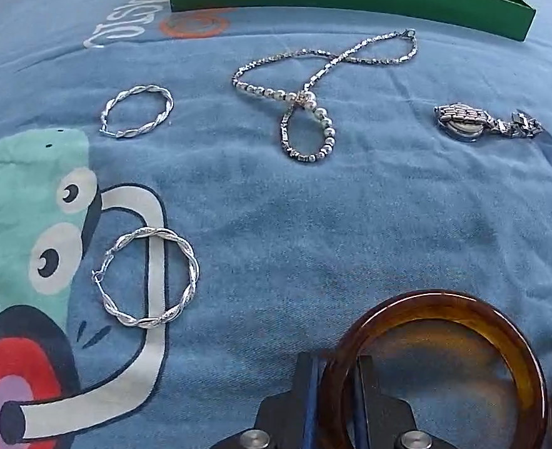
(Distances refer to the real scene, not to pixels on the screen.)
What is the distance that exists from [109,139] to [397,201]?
0.14 m

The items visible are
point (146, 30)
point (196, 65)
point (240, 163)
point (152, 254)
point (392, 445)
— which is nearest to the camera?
point (392, 445)

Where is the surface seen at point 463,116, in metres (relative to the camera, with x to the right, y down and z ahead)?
(0.092, -0.057, 0.173)

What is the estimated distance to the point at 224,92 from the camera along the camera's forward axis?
19.3 cm

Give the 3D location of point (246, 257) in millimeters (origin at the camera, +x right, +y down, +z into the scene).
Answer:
(-11, 12, 138)

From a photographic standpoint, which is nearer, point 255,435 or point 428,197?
point 255,435

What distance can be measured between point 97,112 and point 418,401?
20.4cm

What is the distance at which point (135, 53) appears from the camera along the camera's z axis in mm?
224

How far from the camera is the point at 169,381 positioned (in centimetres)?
11.4

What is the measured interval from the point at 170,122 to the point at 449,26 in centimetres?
22.7

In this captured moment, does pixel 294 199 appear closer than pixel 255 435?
No

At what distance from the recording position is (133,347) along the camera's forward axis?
12.0 cm

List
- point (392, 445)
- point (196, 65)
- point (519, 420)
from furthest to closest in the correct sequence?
point (196, 65)
point (519, 420)
point (392, 445)

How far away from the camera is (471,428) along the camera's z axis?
97mm

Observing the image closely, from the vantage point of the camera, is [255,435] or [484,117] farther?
[484,117]

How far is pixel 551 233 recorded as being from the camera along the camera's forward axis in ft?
0.45

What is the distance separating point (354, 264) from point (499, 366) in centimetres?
6.4

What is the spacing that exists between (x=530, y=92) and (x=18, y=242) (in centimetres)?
30.1

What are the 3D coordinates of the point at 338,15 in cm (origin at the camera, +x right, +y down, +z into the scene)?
(4.0, -15.5, 25.2)

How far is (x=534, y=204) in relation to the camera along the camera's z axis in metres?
0.14

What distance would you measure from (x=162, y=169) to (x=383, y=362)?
119 mm

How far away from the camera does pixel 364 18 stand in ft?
0.82

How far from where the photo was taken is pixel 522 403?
3.89 inches
